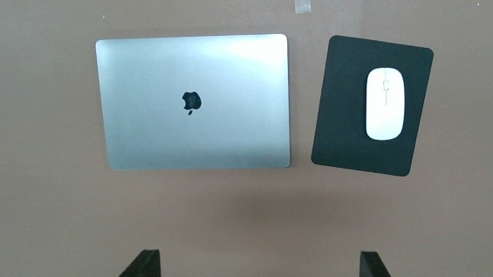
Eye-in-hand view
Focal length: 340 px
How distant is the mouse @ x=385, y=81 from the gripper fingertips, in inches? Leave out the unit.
16
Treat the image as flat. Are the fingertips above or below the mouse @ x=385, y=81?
below
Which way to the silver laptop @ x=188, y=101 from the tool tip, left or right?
left
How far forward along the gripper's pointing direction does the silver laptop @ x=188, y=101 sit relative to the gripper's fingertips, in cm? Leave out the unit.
38
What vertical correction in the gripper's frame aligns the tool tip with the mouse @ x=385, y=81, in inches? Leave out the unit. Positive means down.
-4
